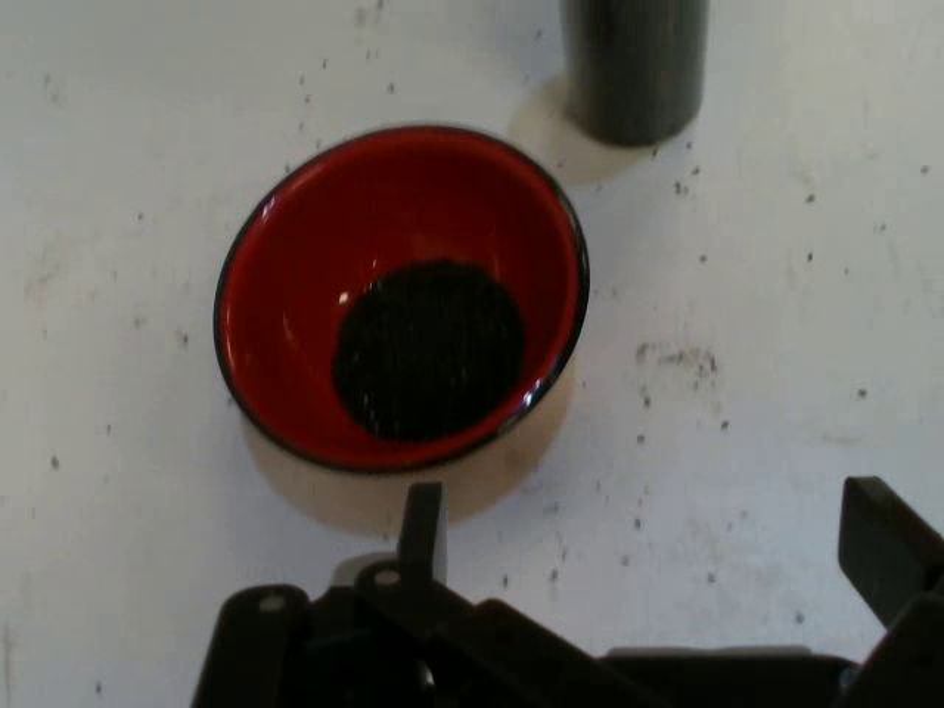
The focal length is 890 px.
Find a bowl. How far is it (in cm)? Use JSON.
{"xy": [403, 295], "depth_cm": 42.3}
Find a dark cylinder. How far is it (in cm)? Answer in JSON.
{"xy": [633, 67], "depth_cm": 38.7}
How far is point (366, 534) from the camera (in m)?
0.39
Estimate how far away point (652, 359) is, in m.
0.39
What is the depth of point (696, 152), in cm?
42.7
